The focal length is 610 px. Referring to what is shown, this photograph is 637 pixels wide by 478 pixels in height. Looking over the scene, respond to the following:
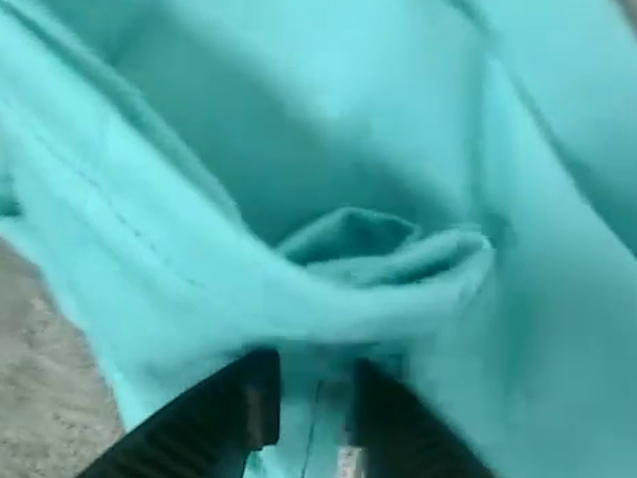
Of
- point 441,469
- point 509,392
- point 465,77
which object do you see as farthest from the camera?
point 509,392

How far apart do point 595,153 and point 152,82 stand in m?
0.084

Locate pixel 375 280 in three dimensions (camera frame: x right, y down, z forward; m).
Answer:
(0.012, 0.008, 0.124)

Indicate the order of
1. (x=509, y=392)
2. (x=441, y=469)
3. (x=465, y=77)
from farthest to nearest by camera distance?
(x=509, y=392) → (x=465, y=77) → (x=441, y=469)

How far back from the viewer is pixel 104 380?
148 millimetres

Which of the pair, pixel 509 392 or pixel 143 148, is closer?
pixel 143 148

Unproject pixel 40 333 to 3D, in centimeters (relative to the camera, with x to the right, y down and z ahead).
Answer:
(-6.5, 2.2, 14.4)

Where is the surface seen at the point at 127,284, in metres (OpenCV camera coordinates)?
(-0.040, 0.010, 0.128)

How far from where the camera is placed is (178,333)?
0.431 feet

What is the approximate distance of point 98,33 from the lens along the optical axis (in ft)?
0.370

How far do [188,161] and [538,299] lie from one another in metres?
0.076

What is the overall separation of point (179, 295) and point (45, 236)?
29mm

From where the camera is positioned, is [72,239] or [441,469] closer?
[441,469]

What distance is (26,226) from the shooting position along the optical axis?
0.127 meters

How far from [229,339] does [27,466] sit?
0.245 ft

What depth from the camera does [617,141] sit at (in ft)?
0.382

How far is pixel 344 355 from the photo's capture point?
0.131 meters

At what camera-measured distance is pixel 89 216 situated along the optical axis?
12.2 cm

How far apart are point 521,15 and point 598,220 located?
4.1 centimetres

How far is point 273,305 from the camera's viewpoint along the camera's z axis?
12.5cm

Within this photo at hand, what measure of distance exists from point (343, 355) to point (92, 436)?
72 mm

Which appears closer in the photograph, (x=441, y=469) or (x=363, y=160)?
(x=441, y=469)

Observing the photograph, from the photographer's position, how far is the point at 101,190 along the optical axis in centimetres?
12.0
